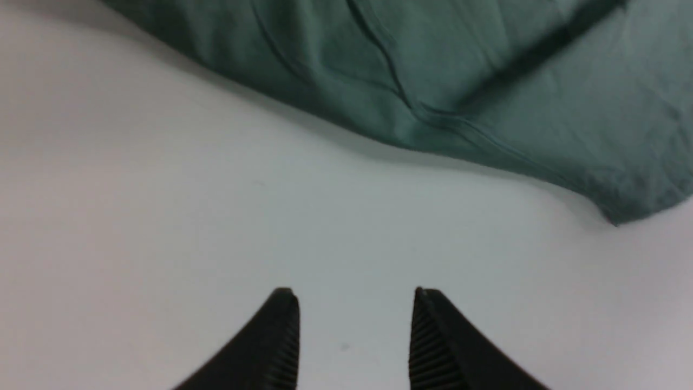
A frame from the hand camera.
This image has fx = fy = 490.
- Tell me the distance from the camera to the spot at pixel (x=602, y=140).
- 0.329 m
- distance camera the spot at pixel (x=265, y=119)
- 0.213 m
- Estimate the camera's range to the spot at pixel (x=71, y=90).
- 0.178 m
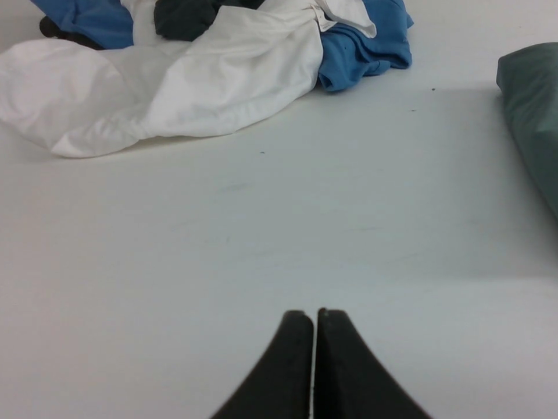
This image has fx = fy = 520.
- Tell me the distance from the camera to the spot at pixel (x=542, y=270).
- 0.316 m
- distance camera the spot at pixel (x=427, y=31)
- 0.628 m
- Estimate the camera's range to the spot at pixel (x=53, y=20).
- 0.569 m
